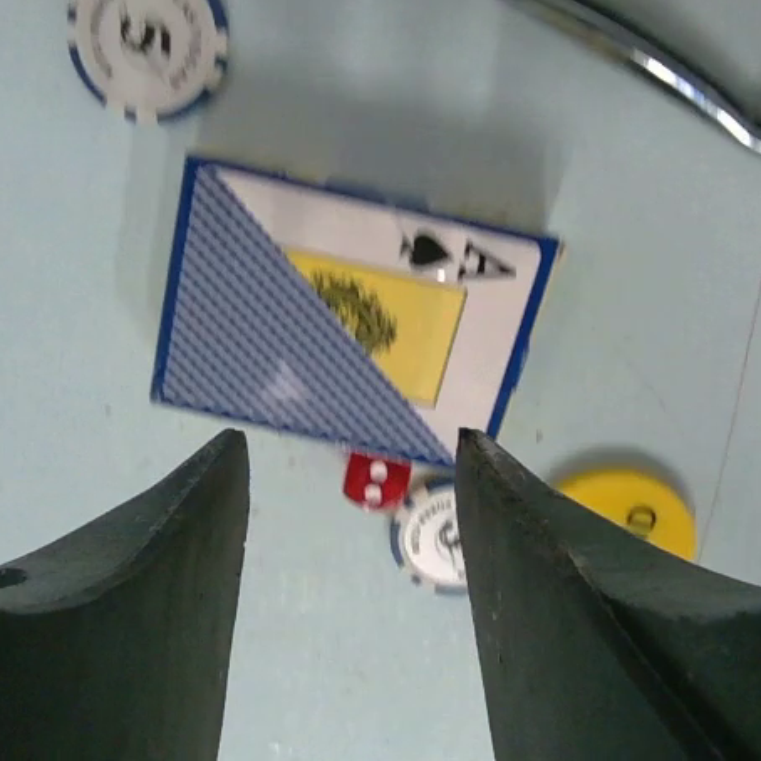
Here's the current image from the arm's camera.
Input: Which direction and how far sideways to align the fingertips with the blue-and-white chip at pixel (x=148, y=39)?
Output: left: 5.1cm
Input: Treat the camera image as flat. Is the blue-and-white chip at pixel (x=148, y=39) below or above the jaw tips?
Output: above
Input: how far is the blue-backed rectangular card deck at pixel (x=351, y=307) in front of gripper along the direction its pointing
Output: 4.1cm
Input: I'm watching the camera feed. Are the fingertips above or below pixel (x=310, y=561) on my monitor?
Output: above
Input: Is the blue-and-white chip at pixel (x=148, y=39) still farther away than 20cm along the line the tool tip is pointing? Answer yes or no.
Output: no
